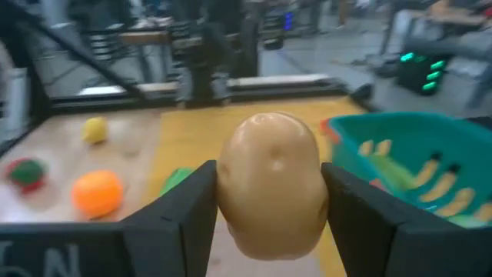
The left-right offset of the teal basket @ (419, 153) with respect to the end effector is 0.230 meters to the right.
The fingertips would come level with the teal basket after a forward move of 0.218 meters.
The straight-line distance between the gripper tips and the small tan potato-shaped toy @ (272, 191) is 0.021 meters.
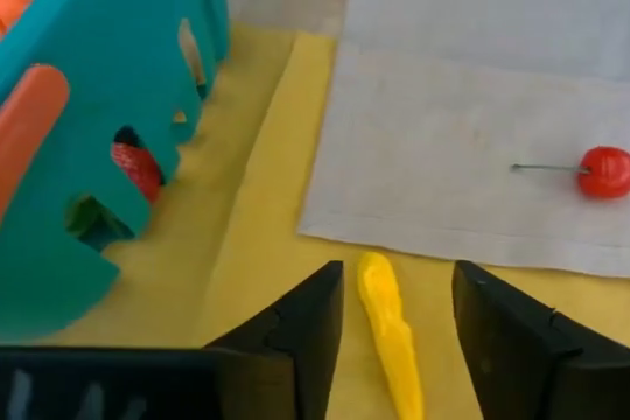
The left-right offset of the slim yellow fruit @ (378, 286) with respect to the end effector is 0.003 meters to the left.
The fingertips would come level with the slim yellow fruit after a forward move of 0.035 meters.
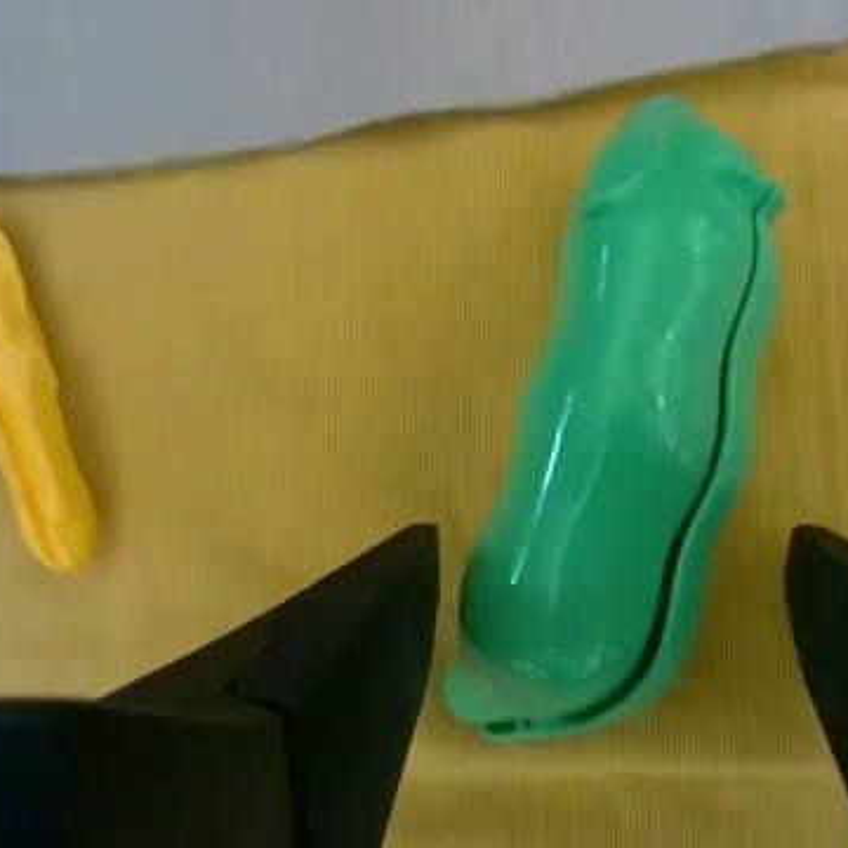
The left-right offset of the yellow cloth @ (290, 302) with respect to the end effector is 0.050 meters to the left.
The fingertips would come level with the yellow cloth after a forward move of 0.027 meters.
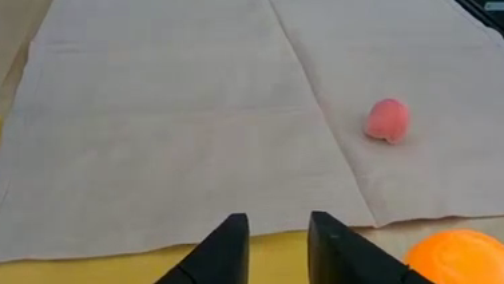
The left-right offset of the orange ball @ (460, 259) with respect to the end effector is 0.085 meters to the right.
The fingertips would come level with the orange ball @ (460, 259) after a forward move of 0.064 meters.
